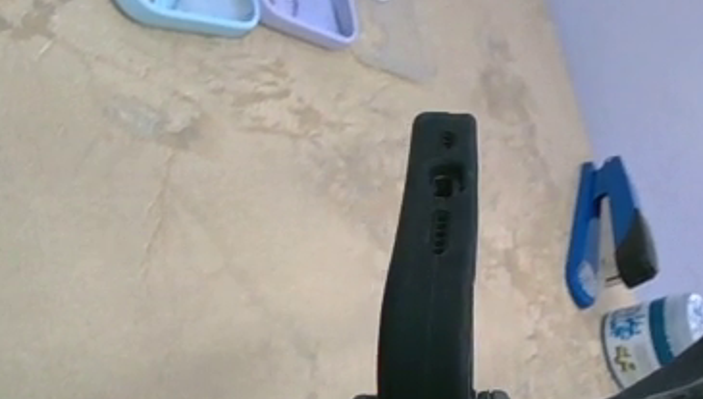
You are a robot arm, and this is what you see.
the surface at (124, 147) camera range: 31.9 centimetres
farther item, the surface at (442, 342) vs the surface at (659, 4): the surface at (659, 4)
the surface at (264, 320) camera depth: 34.3 centimetres
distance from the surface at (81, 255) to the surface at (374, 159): 19.0 centimetres
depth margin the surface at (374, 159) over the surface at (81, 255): 15.6 centimetres
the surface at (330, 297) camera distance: 37.9 centimetres
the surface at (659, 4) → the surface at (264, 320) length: 52.9 centimetres
